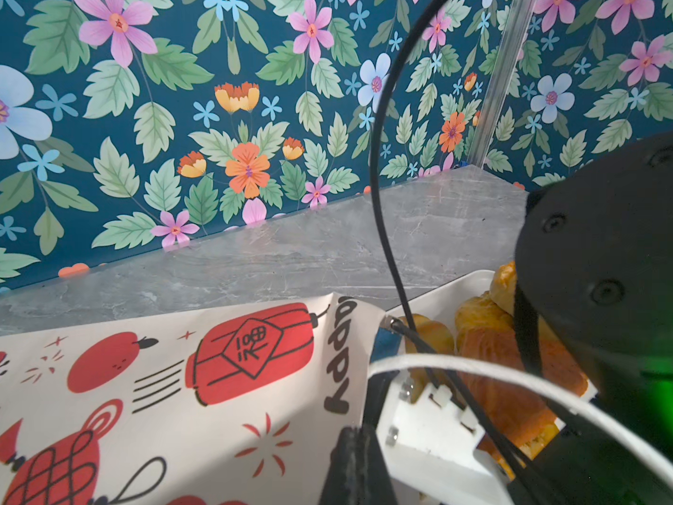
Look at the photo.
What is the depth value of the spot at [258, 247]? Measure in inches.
19.1 in.
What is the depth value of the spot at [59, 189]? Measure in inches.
16.0 in.
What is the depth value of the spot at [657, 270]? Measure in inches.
2.3 in.
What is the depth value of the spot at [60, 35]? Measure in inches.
13.8 in.
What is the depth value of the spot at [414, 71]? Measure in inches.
23.7 in.
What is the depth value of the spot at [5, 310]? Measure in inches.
14.9 in.
